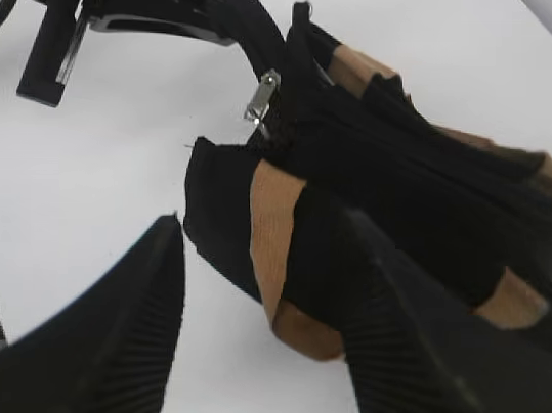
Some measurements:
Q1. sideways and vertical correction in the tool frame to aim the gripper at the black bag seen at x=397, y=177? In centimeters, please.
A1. right: 7.0 cm; down: 4.3 cm

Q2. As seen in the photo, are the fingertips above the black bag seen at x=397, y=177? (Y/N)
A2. N

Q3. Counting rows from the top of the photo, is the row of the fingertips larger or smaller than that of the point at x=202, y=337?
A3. smaller

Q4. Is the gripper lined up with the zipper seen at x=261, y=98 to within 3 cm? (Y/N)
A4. Y

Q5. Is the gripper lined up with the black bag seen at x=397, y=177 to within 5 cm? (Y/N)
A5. N

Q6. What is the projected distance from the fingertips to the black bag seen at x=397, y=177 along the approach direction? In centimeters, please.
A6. 12.0 cm

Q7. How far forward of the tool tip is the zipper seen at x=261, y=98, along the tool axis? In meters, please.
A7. 0.155 m

